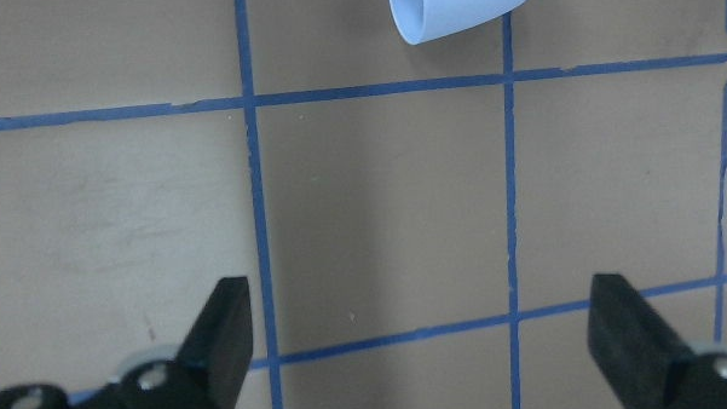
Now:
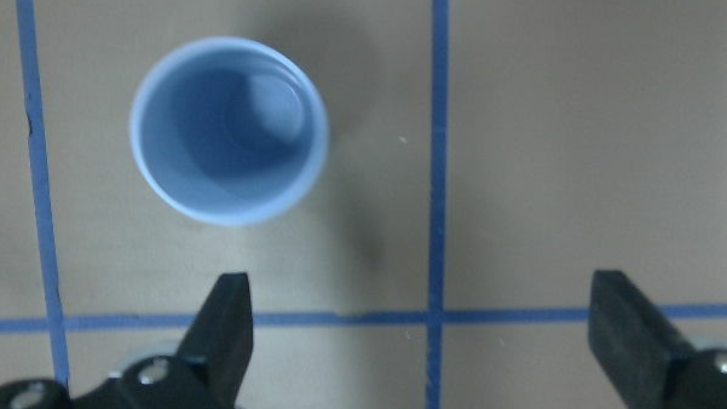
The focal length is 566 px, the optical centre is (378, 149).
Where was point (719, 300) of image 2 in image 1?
[450, 75]
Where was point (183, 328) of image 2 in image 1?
[54, 126]
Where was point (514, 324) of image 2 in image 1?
[308, 103]
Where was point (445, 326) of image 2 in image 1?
[258, 108]
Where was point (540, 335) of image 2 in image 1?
[328, 110]
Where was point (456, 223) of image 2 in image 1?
[255, 27]
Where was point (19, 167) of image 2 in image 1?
out of view
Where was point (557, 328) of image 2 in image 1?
[339, 104]
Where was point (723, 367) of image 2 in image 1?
on the gripper
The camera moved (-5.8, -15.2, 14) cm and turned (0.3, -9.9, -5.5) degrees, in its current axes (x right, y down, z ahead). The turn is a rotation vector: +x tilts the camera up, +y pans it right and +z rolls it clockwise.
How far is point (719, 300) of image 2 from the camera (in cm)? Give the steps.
Same point in image 1: (450, 75)
Lens distortion: small
Corrected for the turn = (450, 75) rotated by (-0.3, 9.9, 5.5) degrees = (559, 88)
Disparity in y = 88 - 300 = -212 px
Pixels from centre = 88 - 149 = -61 px
Depth = (focal length * move down - pixels from centre * move ahead) / disparity = (566 * (-15.2) - (-61) * 14) / (-212) = (-8603.2 - (-854)) / (-212) = -7749.2 / (-212) = 36.6 cm
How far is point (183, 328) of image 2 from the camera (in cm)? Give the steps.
Same point in image 1: (54, 126)
Lens distortion: small
Corrected for the turn = (54, 126) rotated by (-0.3, 9.9, 5.5) degrees = (176, 107)
Disparity in y = 107 - 328 = -221 px
Pixels from centre = 107 - 149 = -42 px
Depth = (focal length * move down - pixels from centre * move ahead) / disparity = (566 * (-15.2) - (-42) * 14) / (-221) = (-8603.2 - (-588)) / (-221) = -8015.2 / (-221) = 36.3 cm
